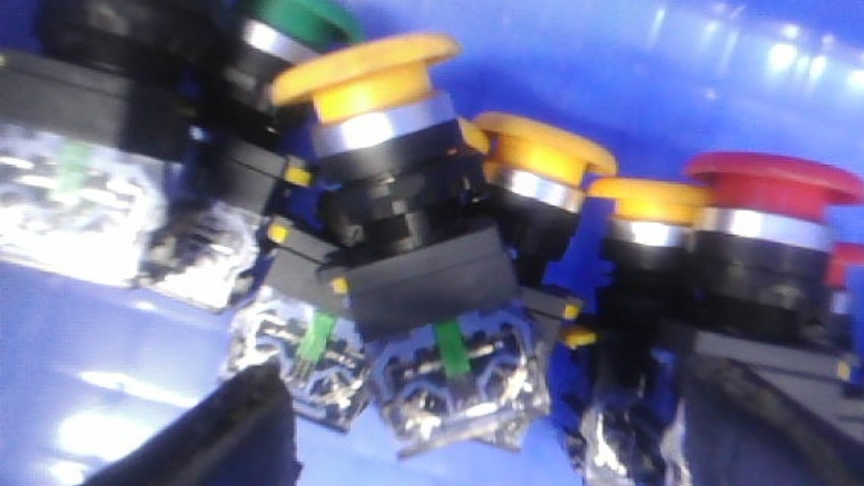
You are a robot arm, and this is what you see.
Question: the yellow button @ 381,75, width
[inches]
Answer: Approximately 0.5 in

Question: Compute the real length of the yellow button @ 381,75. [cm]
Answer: Approximately 3.6 cm

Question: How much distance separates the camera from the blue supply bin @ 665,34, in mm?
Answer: Approximately 212 mm

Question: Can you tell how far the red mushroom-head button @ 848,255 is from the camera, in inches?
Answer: Approximately 7.1 in

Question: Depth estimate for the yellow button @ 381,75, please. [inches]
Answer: Approximately 5.5 in

